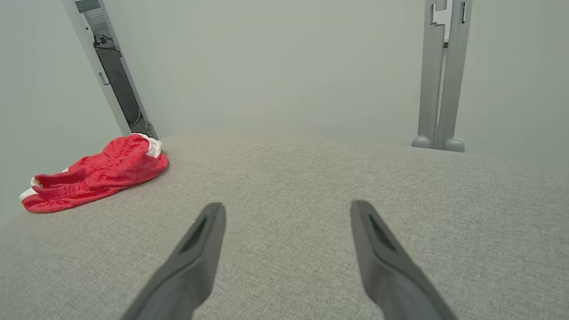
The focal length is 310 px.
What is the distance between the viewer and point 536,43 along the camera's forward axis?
544 millimetres

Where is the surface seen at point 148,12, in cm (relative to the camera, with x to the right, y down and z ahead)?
(-41.0, -44.5, 96.4)

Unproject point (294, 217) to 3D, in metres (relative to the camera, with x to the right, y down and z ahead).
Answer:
(0.010, 0.056, 0.303)

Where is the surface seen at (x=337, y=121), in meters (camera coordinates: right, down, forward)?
(0.134, -0.097, 0.810)

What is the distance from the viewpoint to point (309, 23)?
2.415ft

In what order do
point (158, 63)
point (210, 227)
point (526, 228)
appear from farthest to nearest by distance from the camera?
1. point (158, 63)
2. point (526, 228)
3. point (210, 227)

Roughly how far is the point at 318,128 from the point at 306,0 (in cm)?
29.9

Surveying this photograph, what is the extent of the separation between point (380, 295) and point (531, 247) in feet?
0.709

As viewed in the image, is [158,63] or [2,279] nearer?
[2,279]

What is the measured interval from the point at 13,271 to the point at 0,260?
0.047 m

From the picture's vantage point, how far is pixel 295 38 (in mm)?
768

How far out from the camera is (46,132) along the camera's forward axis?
31.00 inches

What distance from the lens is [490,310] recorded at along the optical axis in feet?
0.620

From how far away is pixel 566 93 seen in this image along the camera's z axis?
0.550 m

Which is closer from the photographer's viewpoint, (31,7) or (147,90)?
(31,7)

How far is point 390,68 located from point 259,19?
338mm

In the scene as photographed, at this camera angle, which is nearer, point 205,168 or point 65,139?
point 205,168

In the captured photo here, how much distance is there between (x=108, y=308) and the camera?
248mm

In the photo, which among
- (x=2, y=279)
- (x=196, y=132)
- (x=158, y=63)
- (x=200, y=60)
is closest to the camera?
(x=2, y=279)

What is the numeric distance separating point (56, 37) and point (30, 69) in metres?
0.107

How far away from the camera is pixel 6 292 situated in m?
0.293

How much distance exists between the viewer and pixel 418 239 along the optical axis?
0.251 metres

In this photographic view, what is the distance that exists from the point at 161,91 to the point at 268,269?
1009 mm
